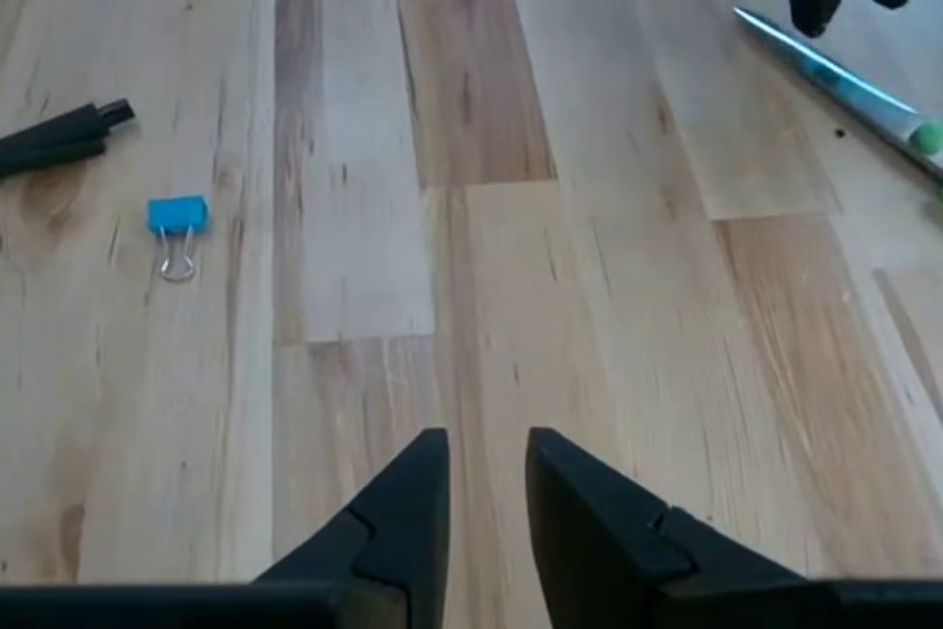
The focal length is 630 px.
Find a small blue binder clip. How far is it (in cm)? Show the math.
Location: (179, 212)
Edge pixels: (177, 199), (177, 281)
Size in pixels = 281 - 199 = 82 px
Actual size ≈ 2.5 cm
Depth = focal length · actual size / size in pixels = 630 · 2.5 / 82 = 19.2 cm
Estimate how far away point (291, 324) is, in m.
0.172
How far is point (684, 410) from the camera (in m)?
0.166
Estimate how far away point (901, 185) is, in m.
0.201
